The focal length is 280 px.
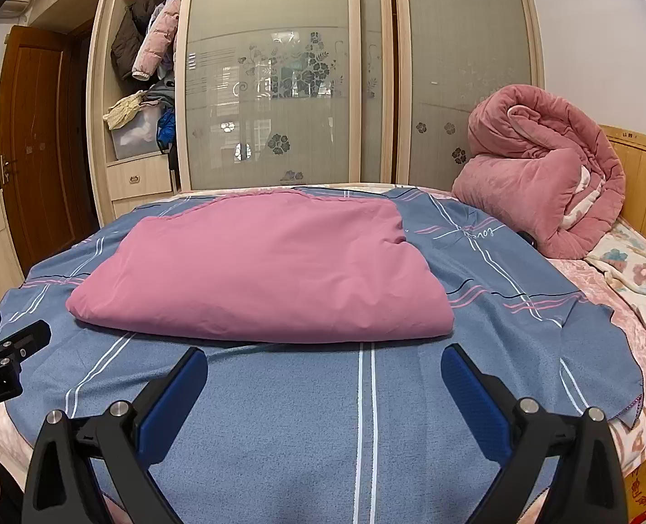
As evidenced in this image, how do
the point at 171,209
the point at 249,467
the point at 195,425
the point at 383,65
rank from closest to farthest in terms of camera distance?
the point at 249,467 → the point at 195,425 → the point at 171,209 → the point at 383,65

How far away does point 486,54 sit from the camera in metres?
0.910

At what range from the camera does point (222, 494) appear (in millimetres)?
151

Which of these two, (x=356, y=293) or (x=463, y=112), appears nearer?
(x=356, y=293)

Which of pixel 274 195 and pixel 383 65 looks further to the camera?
pixel 383 65

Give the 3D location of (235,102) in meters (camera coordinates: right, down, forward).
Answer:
(-0.379, -0.693, 1.031)

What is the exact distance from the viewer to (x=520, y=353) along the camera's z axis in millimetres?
252

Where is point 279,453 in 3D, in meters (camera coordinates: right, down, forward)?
(-0.037, 0.160, 0.192)

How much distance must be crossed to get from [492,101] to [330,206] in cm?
73.3

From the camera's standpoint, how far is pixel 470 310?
35.3cm

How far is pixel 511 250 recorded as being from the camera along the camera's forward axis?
1.789 feet

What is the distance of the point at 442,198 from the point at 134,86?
68.31 inches

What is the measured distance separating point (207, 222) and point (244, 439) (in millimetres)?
319

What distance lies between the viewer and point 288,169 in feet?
3.870

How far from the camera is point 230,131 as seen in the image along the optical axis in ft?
3.569

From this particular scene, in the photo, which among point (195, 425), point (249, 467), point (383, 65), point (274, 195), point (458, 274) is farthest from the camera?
point (383, 65)

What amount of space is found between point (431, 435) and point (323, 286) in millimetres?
194

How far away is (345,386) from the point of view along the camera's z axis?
257mm

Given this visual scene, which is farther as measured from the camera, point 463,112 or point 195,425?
point 463,112

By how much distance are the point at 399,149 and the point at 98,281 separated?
119.5 cm

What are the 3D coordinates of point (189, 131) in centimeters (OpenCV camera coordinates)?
(-60.5, -59.2, 106.8)

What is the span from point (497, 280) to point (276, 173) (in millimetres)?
1005

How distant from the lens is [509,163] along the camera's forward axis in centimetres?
69.6
